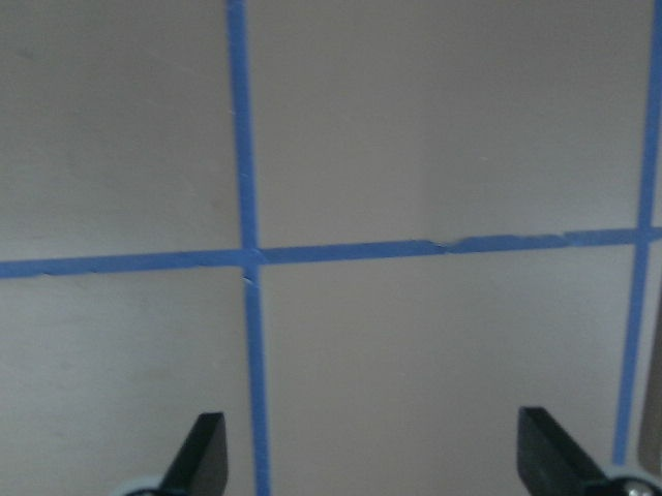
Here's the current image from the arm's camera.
Tell me the distance from the viewpoint to pixel (452, 68). (Unit: mm) Answer: About 266 mm
How far off is pixel (503, 150) from whoever took this picture? (Unit: mm) Answer: About 278 mm
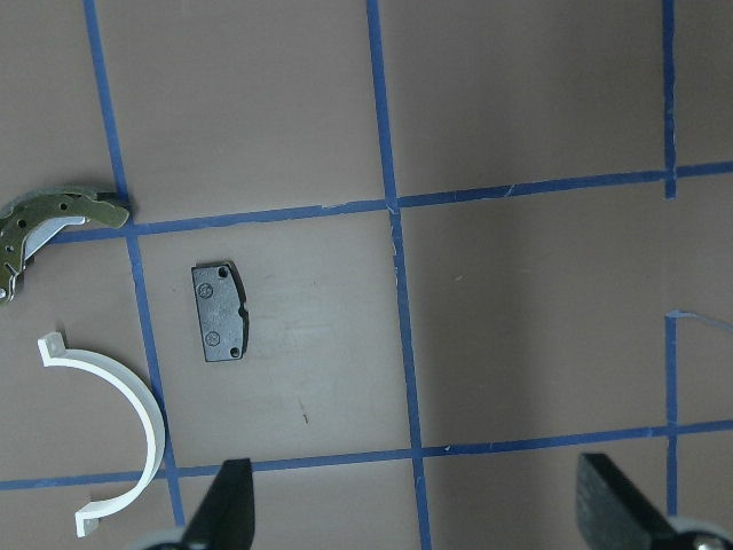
Tell me the distance from the viewpoint to pixel (141, 21). (Unit: mm) Answer: About 450 mm
How far off is pixel (306, 292) from whoever took this picture? (Unit: mm) Answer: About 485 mm
